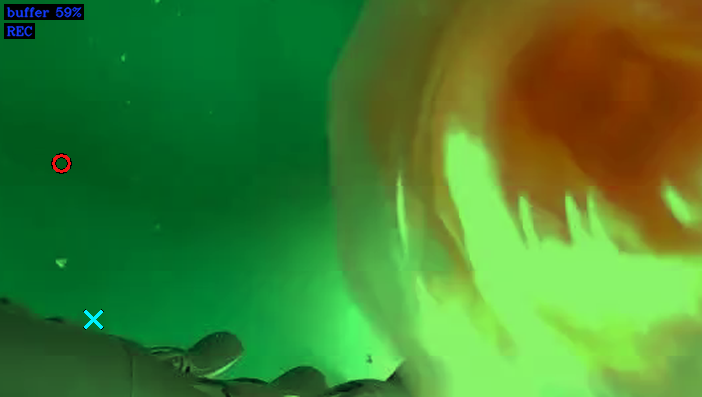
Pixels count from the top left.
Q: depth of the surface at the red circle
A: Estimated at 21.9 cm.
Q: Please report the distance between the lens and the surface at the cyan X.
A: That's 25.9 cm.
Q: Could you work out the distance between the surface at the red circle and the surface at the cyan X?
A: About 8.2 cm.
